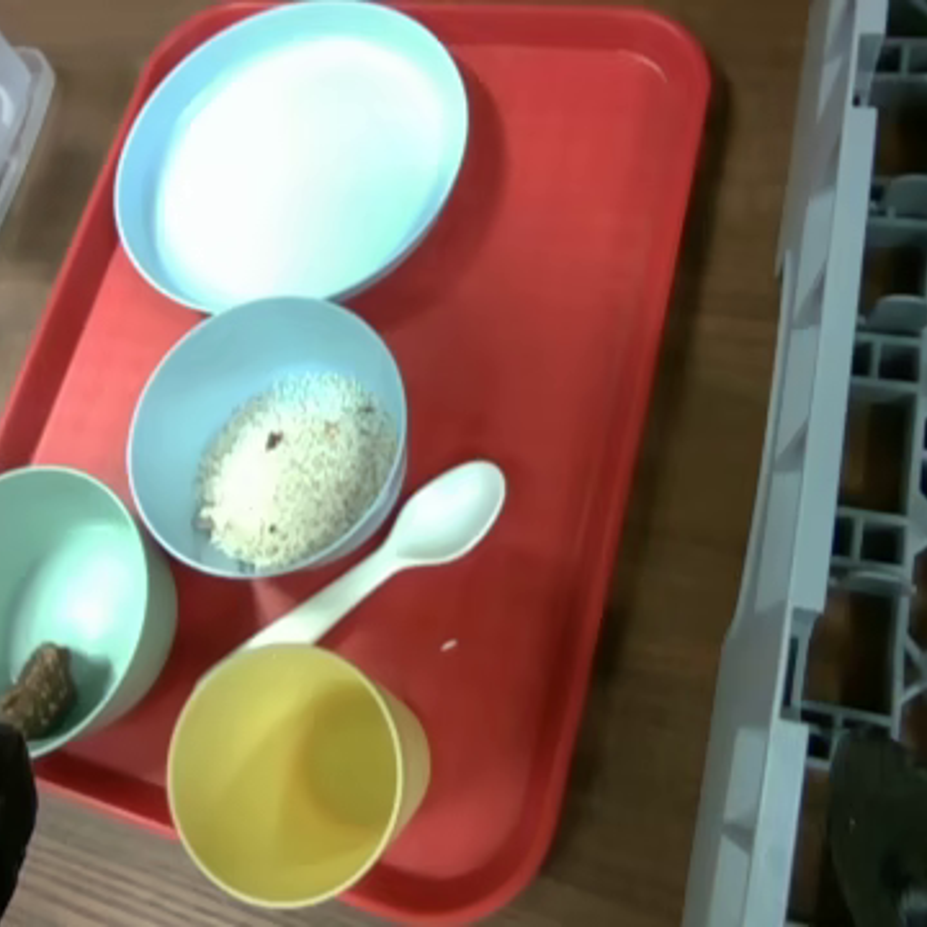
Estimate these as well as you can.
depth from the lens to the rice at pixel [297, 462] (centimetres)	36.0
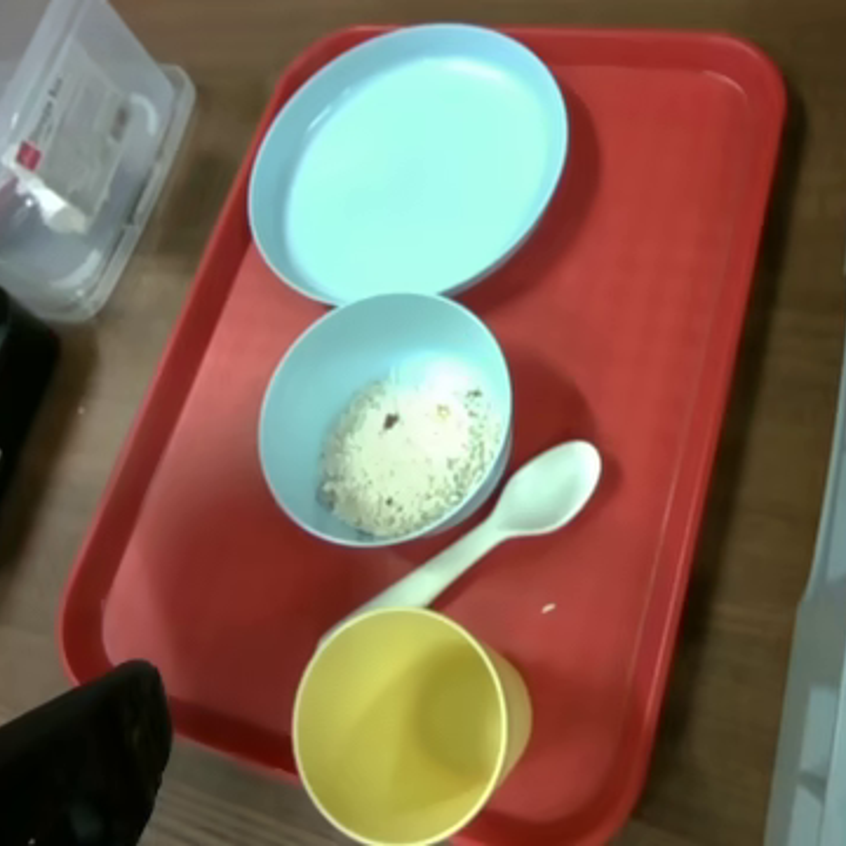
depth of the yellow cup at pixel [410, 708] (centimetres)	32.1
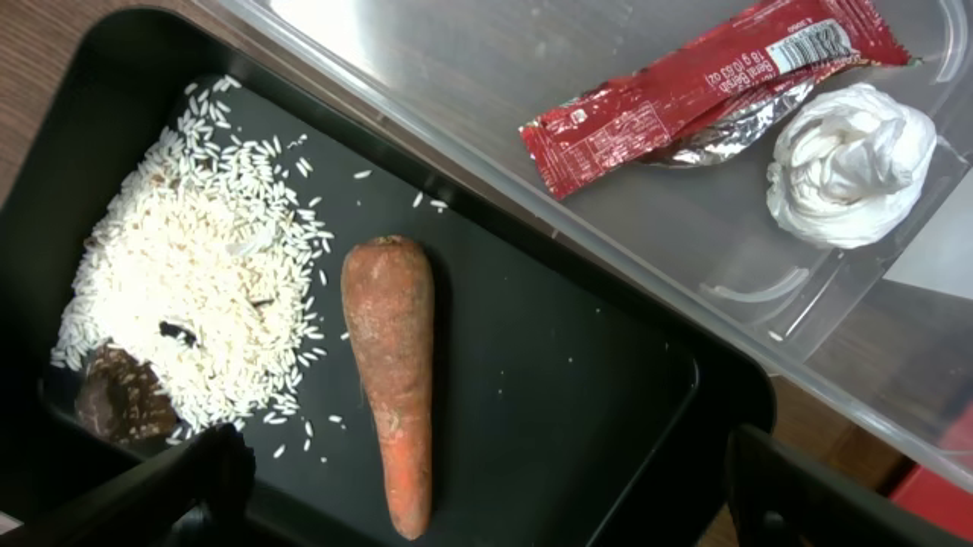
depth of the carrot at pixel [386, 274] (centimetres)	17.3
